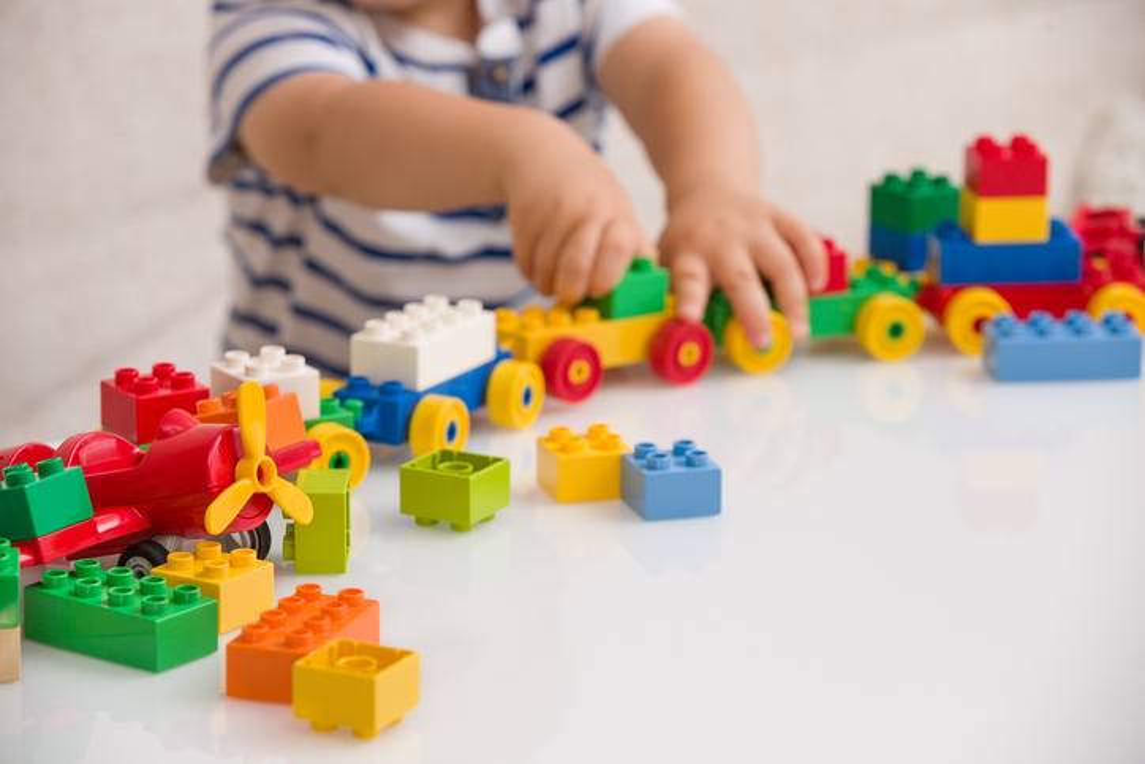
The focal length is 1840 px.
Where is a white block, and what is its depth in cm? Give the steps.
Position in the image: (424, 344)
Edges: (350, 359), (495, 328)
Size in pixels = √((495 − 350)² + (359 − 328)²) = 148 px
Physical size ≈ 6.1 cm
Distance = focal length × physical size ÷ size in pixels = 1840 × 6.1 ÷ 148 = 75.8 cm
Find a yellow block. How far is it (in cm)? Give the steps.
Position in the image: (356, 687)
Edges: (291, 692), (419, 680)
Size in pixels = √((419 − 291)² + (692 − 680)²) = 129 px
Physical size ≈ 3.5 cm
Distance = focal length × physical size ÷ size in pixels = 1840 × 3.5 ÷ 129 = 49.9 cm
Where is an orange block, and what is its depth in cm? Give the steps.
Position in the image: (294, 639)
Edges: (226, 680), (364, 597)
Size in pixels = √((364 − 226)² + (680 − 597)²) = 161 px
Physical size ≈ 4.6 cm
Distance = focal length × physical size ÷ size in pixels = 1840 × 4.6 ÷ 161 = 52.6 cm
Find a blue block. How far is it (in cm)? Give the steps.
Position in the image: (1061, 347)
Edges: (982, 347), (1141, 347)
Size in pixels = 1141 − 982 = 159 px
Physical size ≈ 7.5 cm
Distance = focal length × physical size ÷ size in pixels = 1840 × 7.5 ÷ 159 = 86.8 cm
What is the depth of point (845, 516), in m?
0.676
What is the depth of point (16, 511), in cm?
55.1
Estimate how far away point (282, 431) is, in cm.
61.2
